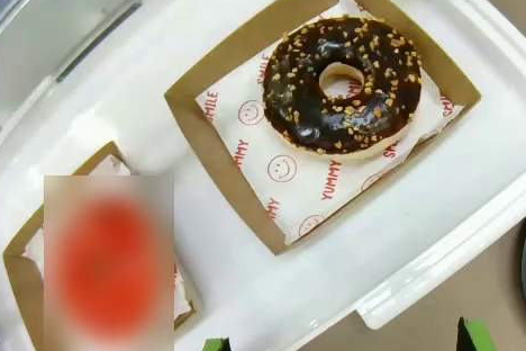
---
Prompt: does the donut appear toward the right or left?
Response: right

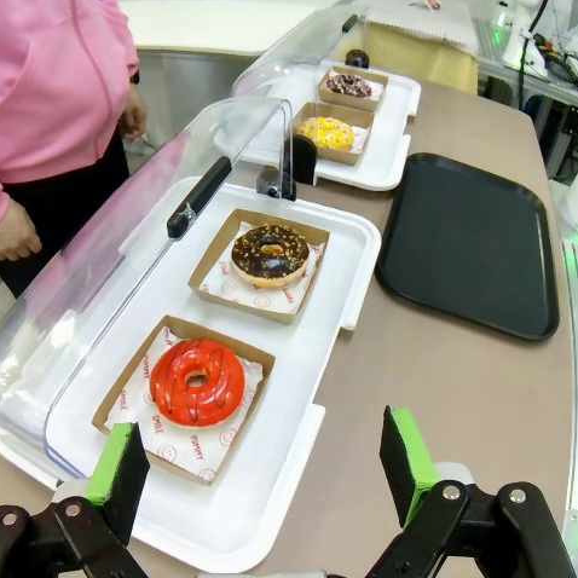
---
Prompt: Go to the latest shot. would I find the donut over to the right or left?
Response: left

